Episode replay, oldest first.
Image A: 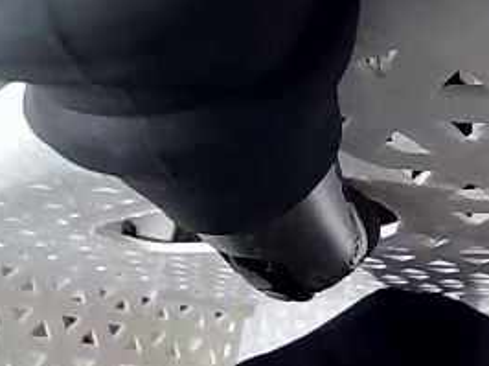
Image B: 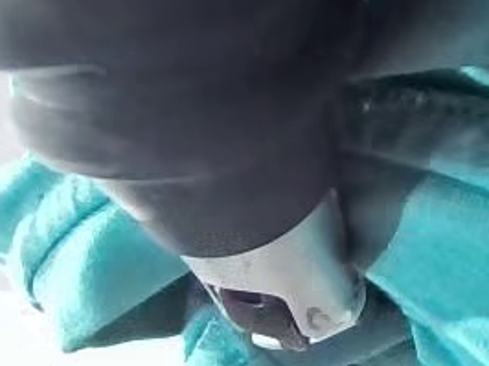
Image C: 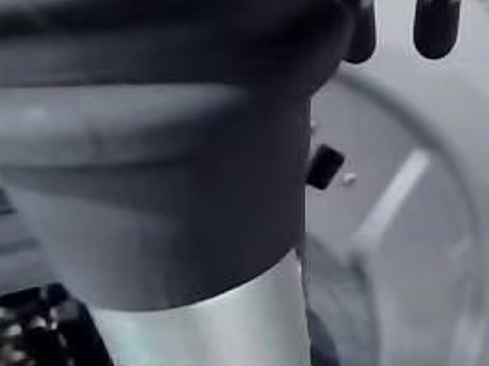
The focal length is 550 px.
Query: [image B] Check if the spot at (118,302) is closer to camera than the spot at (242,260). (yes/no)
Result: no
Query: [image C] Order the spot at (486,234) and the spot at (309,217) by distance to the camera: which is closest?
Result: Looks like the spot at (309,217).
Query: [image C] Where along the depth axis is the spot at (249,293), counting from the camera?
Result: The spot at (249,293) sits about 7.0 centimetres away.
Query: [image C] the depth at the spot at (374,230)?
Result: The spot at (374,230) sits about 24.5 centimetres away.
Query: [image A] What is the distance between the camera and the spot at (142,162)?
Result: 7.4 centimetres or so.
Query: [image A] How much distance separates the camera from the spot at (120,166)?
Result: Roughly 7.7 centimetres from the viewpoint.
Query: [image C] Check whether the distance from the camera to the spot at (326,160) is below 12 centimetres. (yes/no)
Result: no
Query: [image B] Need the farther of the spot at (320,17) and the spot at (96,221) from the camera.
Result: The spot at (96,221) is further.
